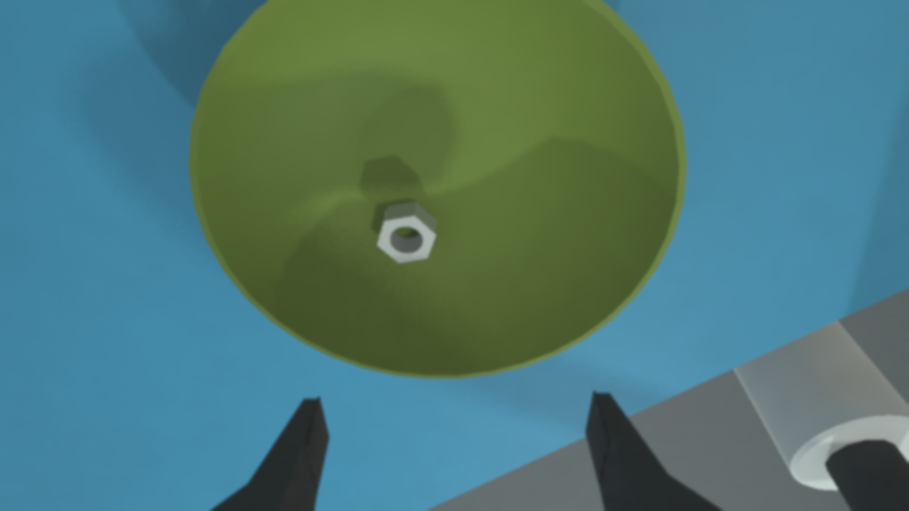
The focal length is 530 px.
With the gripper as reference, the nut sits to the left.
Horizontally, point (x=218, y=295) is offset from the gripper to the left.
Measured at the fingertips, my distance to the bowl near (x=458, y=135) is 14 cm.
The Euclidean distance from the gripper fingertips to point (x=456, y=487) is 33 cm.
In the pointing direction, the distance still to close between the jaws and the nut is 13 cm.
Laterally, point (x=766, y=66) lies away from the gripper tips by 14 cm to the right.
